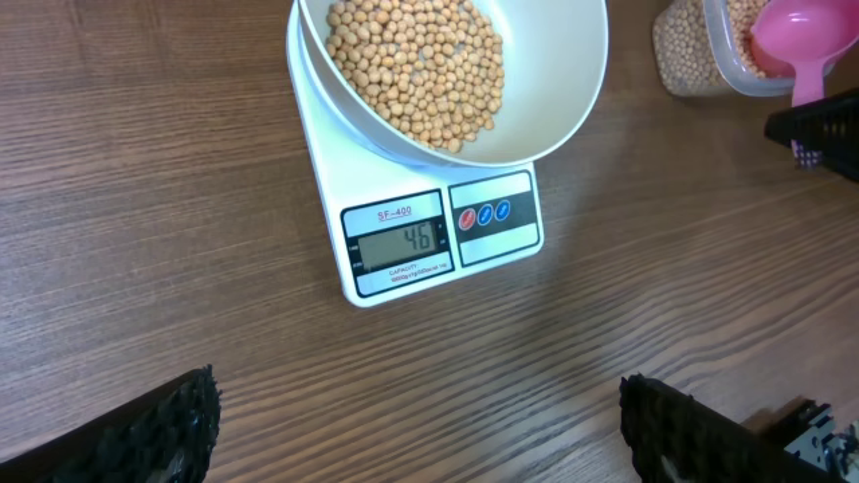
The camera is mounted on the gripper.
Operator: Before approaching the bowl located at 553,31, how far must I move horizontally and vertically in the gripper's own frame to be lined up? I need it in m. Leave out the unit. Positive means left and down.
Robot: [-0.074, -0.071]
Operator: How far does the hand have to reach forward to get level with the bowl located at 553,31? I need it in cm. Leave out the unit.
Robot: 21.9
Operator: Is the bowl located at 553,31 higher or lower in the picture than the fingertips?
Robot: higher
